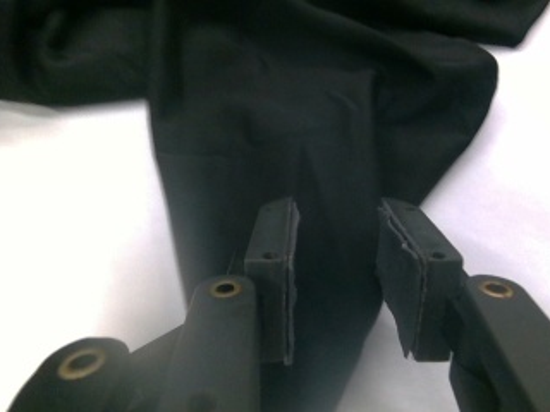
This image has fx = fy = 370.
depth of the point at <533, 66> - 7 inches
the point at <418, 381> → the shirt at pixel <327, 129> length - 4 inches
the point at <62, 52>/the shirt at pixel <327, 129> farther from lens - the point at <62, 52>
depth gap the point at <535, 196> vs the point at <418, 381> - 1 inch
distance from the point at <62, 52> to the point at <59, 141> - 2 inches
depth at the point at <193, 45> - 8 inches
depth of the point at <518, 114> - 6 inches
